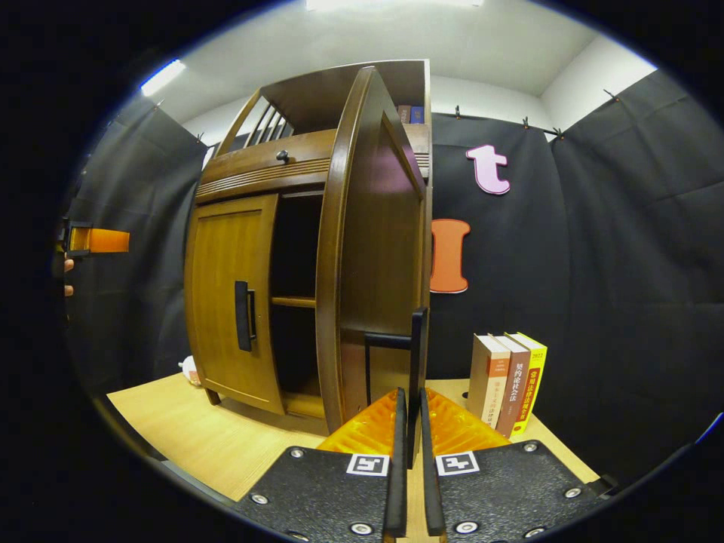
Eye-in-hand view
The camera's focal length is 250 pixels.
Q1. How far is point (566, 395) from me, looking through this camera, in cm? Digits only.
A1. 63.5

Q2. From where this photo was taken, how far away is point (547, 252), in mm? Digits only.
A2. 800

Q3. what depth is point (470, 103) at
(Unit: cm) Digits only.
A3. 121.7

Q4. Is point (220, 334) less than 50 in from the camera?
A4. Yes.

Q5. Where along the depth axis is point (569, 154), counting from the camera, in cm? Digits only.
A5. 73.1

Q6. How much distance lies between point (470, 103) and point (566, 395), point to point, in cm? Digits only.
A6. 212.1

